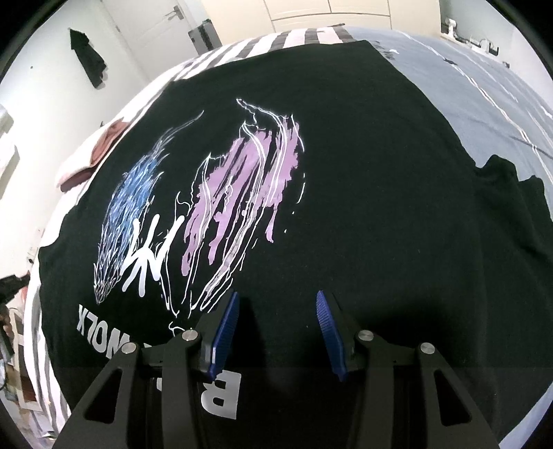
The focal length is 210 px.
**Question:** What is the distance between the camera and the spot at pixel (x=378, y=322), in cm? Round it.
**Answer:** 10

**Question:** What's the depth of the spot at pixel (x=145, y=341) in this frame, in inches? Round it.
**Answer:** 5

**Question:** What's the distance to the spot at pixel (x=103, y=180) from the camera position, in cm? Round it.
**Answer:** 27

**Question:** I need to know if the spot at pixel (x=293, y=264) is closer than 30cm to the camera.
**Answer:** Yep.

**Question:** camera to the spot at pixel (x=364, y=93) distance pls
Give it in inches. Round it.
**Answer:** 7

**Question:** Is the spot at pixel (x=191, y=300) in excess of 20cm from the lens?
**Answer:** Nope.

